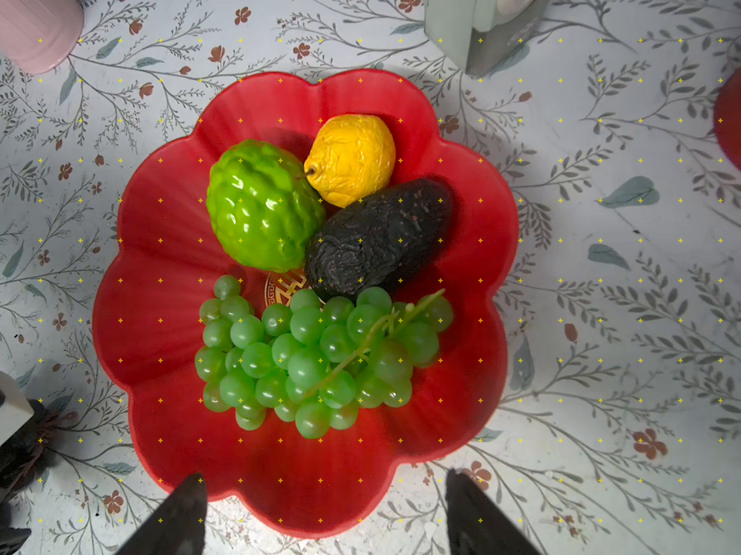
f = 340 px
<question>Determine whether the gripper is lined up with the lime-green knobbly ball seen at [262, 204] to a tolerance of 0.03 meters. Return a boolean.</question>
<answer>false</answer>
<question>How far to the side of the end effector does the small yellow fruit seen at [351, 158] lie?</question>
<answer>right: 0.016 meters</answer>
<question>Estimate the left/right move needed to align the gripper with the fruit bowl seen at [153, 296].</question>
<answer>left: 0.120 meters</answer>
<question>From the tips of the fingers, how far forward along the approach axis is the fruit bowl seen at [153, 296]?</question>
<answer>0.156 meters</answer>
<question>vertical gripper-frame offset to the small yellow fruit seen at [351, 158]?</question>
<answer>up: 0.066 meters</answer>
